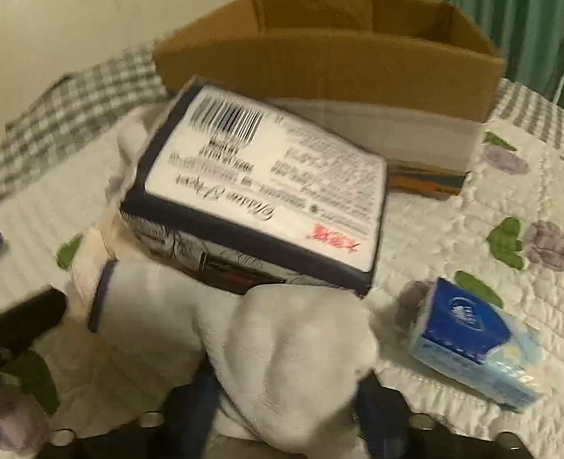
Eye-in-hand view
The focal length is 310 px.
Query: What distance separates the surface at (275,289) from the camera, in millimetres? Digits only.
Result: 110
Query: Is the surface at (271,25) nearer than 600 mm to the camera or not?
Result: Yep.
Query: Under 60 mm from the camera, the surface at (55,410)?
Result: Nope.
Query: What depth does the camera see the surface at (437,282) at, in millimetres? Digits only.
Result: 145
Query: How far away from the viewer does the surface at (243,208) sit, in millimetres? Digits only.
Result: 119
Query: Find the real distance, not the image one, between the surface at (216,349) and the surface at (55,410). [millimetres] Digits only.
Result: 121
